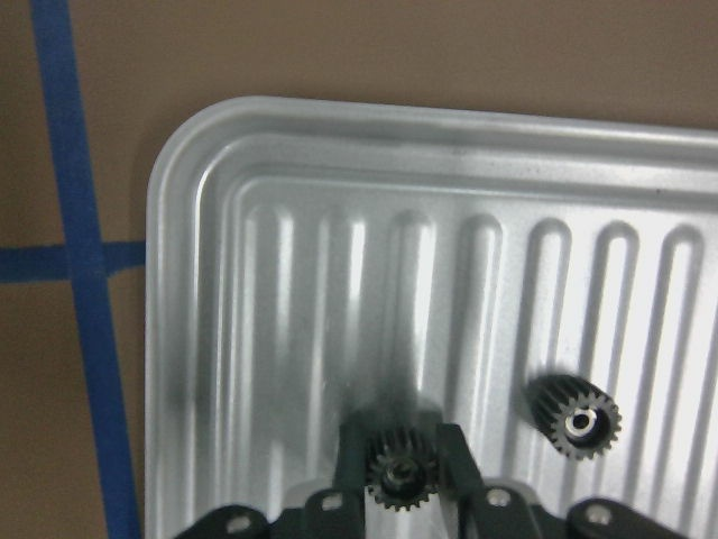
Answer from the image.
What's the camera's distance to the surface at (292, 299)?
I'd say 151 millimeters.
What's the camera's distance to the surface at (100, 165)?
I'd say 144 millimeters.
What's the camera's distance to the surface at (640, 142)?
I'd say 142 millimeters.
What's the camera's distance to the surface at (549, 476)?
I'd say 164 millimeters.
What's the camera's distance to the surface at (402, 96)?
I'd say 146 millimeters.
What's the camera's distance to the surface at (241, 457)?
I'd say 157 millimeters.
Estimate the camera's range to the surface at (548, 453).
Approximately 163 millimeters.
